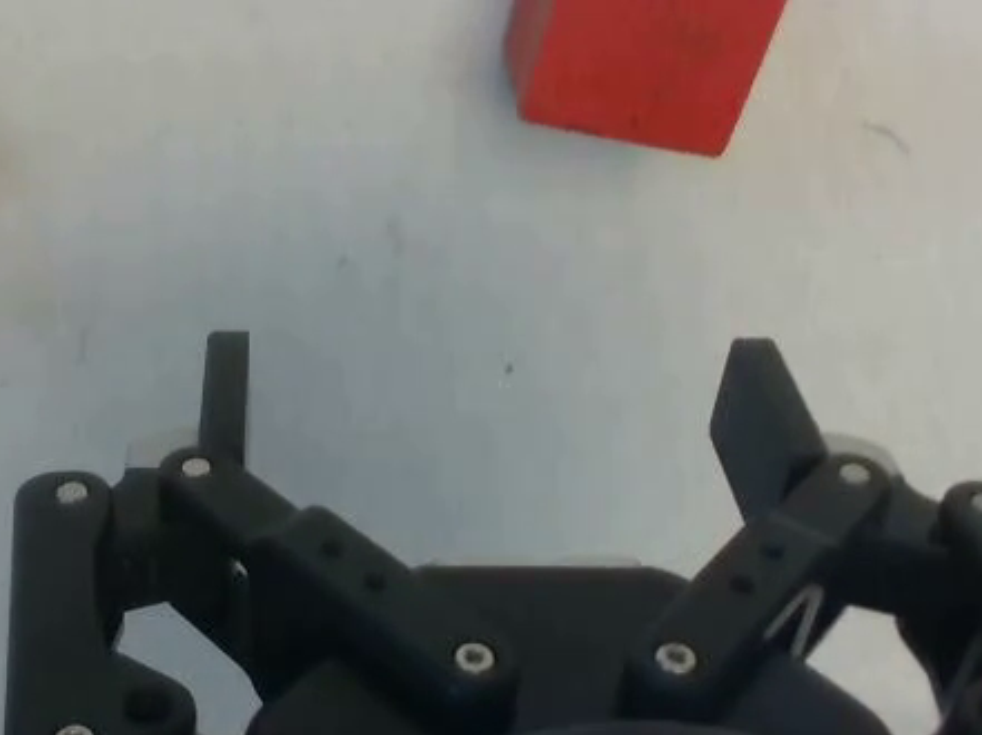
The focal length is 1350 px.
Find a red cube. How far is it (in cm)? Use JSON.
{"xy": [642, 61], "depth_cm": 29.7}
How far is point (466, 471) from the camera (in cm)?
43.3
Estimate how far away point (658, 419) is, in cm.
41.9
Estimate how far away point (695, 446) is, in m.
0.425
